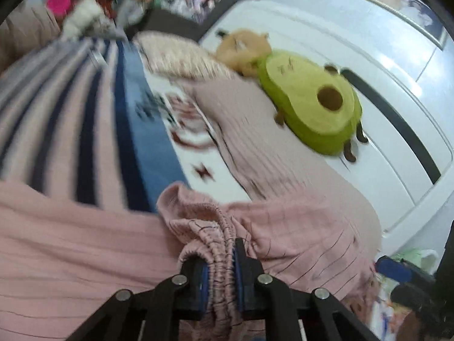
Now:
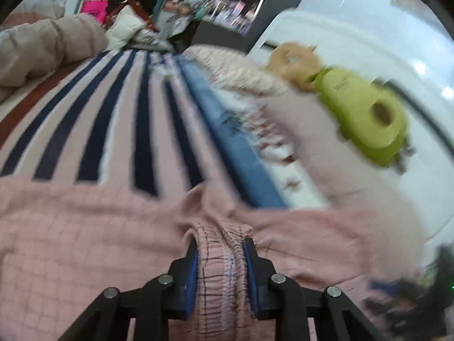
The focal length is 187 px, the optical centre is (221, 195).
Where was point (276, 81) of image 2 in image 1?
[216, 67]
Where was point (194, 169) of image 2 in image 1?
[86, 157]
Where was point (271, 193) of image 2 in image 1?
[172, 180]
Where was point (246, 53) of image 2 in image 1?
[195, 41]
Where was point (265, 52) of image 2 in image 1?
[216, 40]
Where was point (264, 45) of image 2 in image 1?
[219, 34]
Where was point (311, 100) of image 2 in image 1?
[248, 85]
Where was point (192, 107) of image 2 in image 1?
[112, 92]
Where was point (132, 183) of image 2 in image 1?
[27, 173]
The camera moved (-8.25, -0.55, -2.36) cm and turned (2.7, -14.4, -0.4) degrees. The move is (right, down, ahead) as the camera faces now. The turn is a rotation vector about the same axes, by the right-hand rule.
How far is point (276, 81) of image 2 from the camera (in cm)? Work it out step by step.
In image 1: (216, 67)
Lens distortion: too large to triangulate
Depth by eye ≈ 64.0 cm
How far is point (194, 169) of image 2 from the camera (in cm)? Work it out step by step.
In image 1: (86, 157)
Lens distortion: too large to triangulate
Depth by eye ≈ 25.6 cm
